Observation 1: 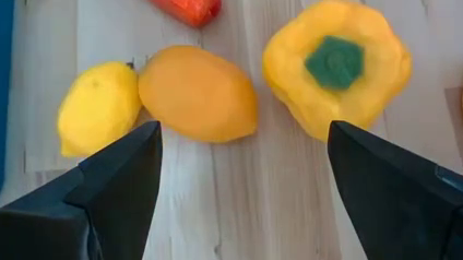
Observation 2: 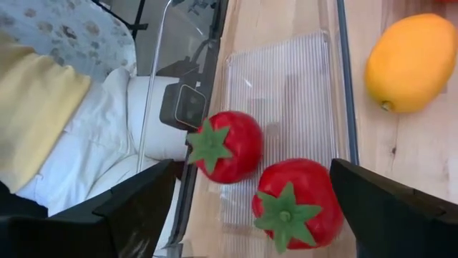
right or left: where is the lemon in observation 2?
right
